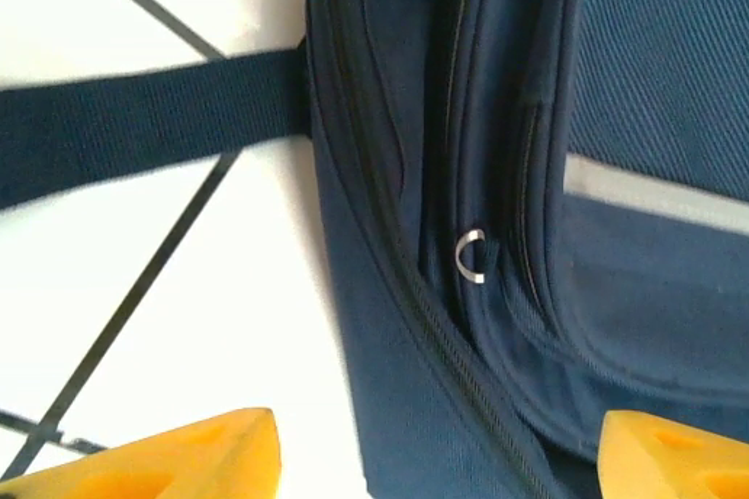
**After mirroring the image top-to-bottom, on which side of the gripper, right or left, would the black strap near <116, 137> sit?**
left

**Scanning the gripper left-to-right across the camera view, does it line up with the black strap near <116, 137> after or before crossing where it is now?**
before

